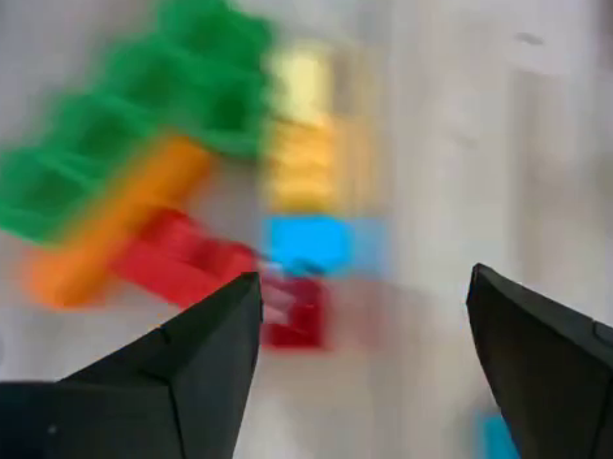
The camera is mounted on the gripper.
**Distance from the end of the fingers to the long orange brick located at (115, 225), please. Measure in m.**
0.131

